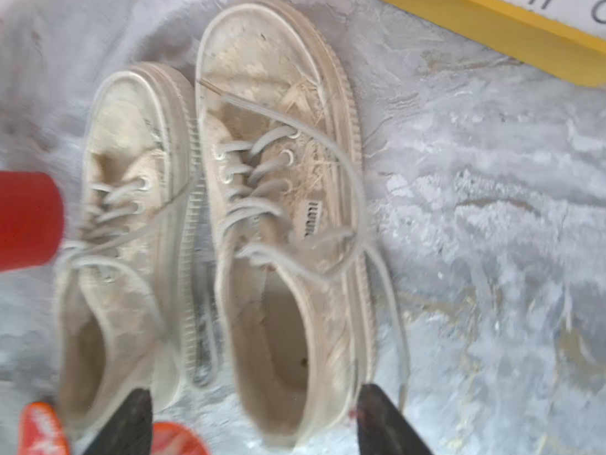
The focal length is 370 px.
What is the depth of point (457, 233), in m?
0.22
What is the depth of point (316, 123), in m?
0.21
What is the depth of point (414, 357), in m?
0.23
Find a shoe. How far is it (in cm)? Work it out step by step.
Location: (276, 106)
Opposite edges: (213, 236), (365, 203)
Size in pixels = sqrt((365 - 213)^2 + (236 - 203)^2) = 156 px
Actual size ≈ 8.7 cm
Depth = focal length * actual size / size in pixels = 370 * 8.7 / 156 = 20.6 cm
